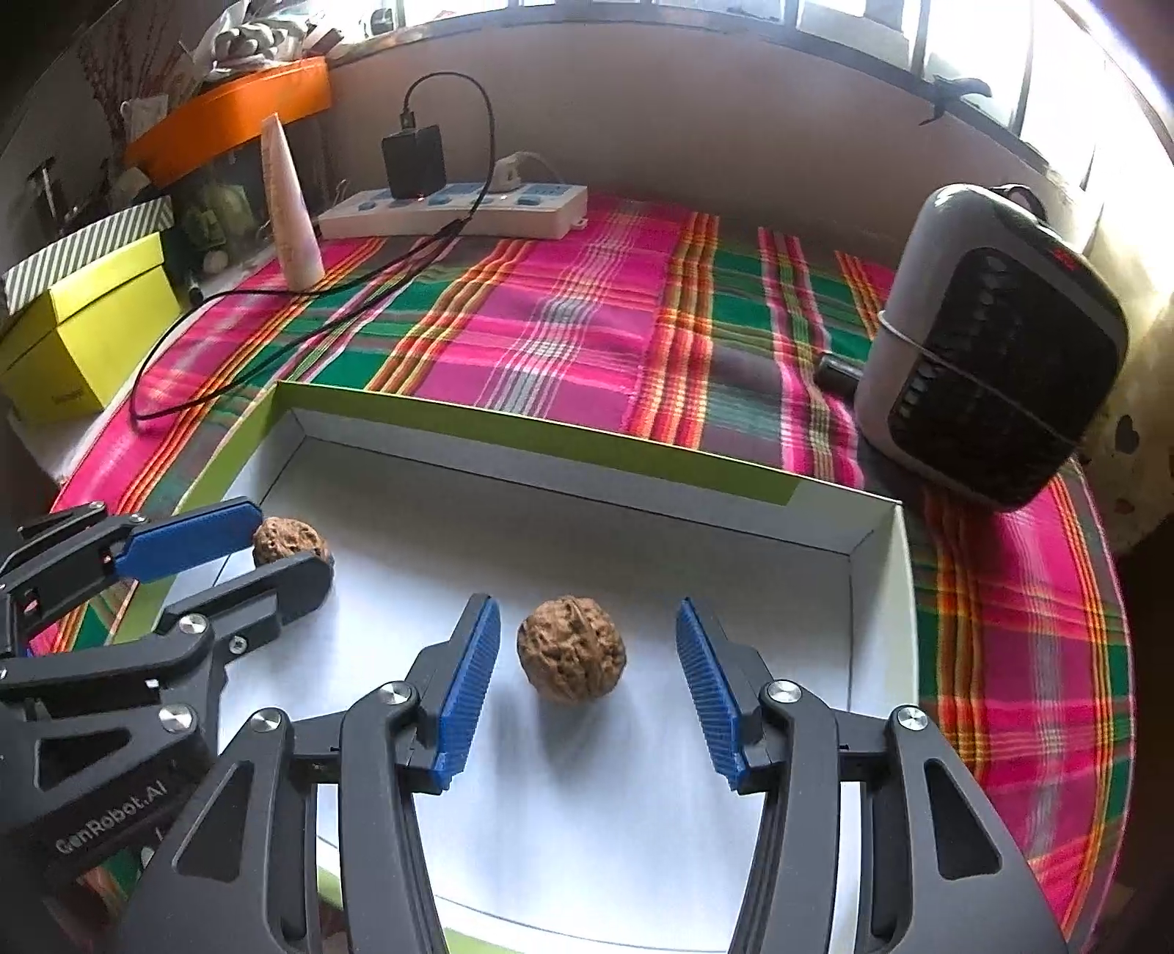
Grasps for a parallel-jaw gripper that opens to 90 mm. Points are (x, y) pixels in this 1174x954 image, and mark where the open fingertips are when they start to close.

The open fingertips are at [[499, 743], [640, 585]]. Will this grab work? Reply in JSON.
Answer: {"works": true}

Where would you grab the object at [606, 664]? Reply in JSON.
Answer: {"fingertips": [[483, 665], [660, 656]]}

